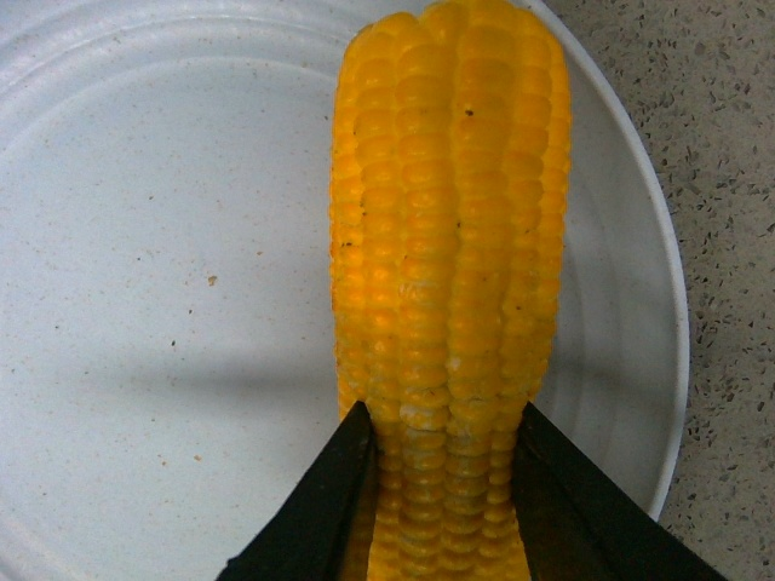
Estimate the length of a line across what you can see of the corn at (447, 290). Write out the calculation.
Actual span ~ 4.1 cm
Opposite edges: (332, 290), (557, 290)
Apparent span = 557 - 332 = 225 px
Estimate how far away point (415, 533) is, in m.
0.088
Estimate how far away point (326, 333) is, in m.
0.131
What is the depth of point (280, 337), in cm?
13.1
